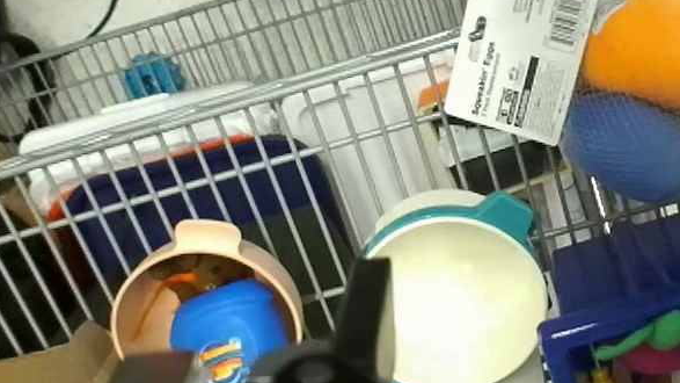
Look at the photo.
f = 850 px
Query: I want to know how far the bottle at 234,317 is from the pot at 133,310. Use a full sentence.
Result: distance from the bottle at 234,317 to the pot at 133,310 is roughly 3.2 inches
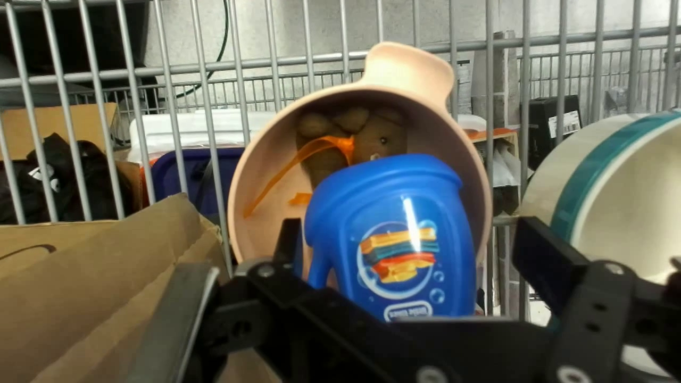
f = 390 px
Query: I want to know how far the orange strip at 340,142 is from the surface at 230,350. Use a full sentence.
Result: distance from the orange strip at 340,142 to the surface at 230,350 is roughly 4.2 inches
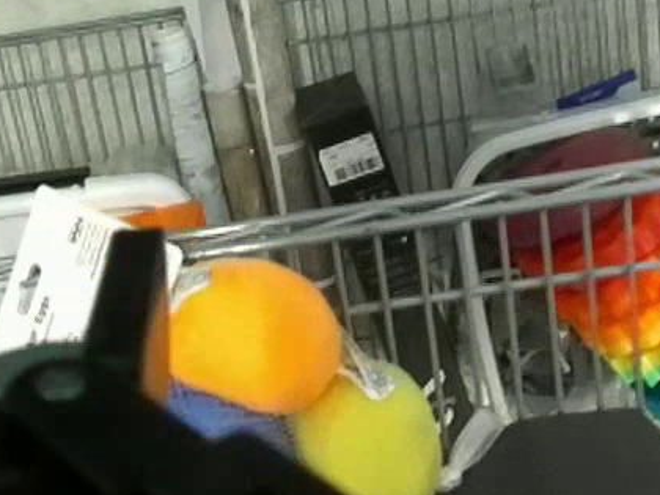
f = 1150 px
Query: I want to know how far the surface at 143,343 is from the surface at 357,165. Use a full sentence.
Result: distance from the surface at 143,343 to the surface at 357,165 is roughly 35.0 inches
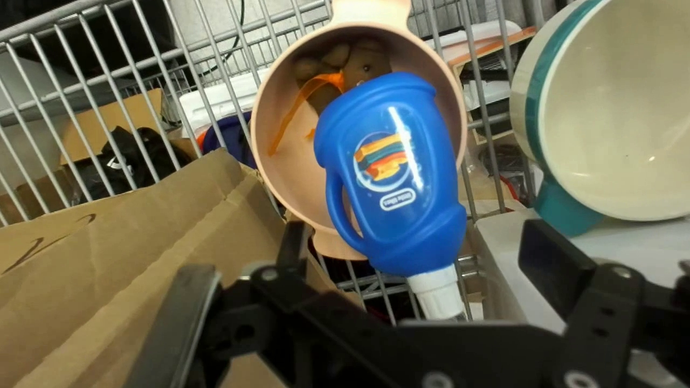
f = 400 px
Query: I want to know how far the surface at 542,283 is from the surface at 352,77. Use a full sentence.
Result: distance from the surface at 542,283 to the surface at 352,77 is roughly 5.6 inches
